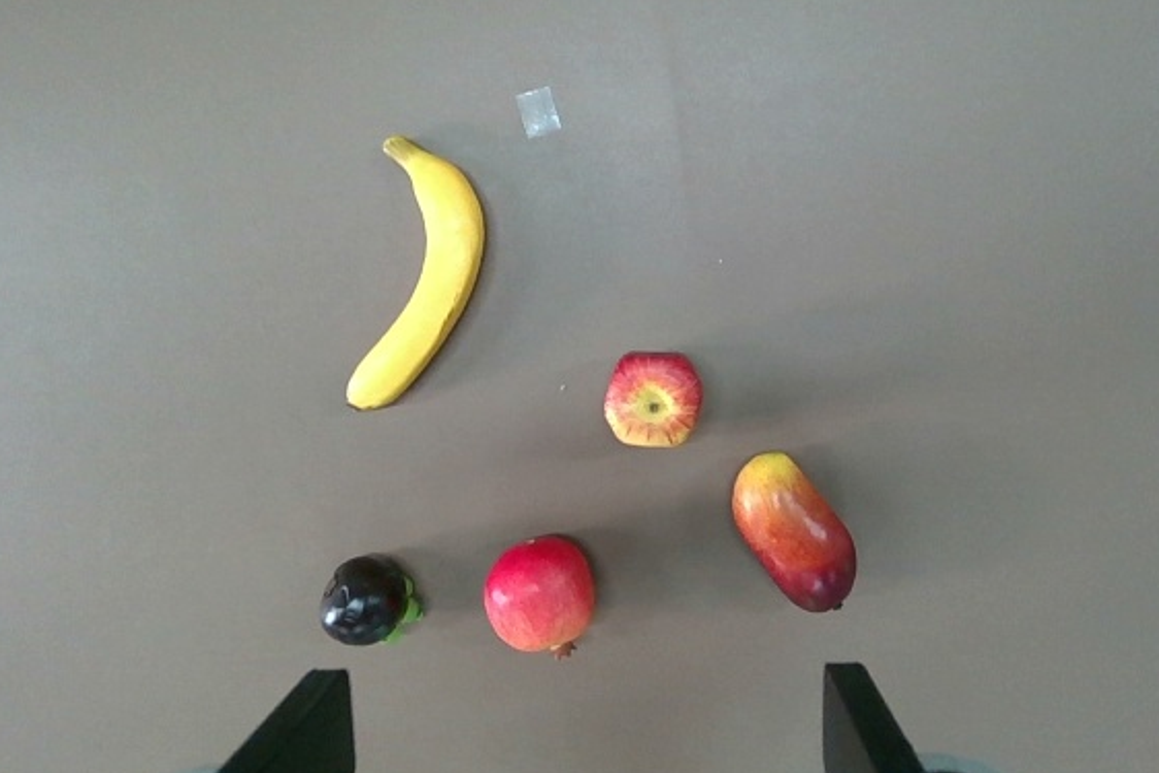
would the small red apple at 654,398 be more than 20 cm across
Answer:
No
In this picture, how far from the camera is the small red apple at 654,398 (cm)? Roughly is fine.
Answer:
52 cm
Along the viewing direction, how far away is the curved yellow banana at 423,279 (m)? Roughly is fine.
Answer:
0.54 m
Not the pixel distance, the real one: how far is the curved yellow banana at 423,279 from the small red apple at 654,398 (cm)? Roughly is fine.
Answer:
17 cm
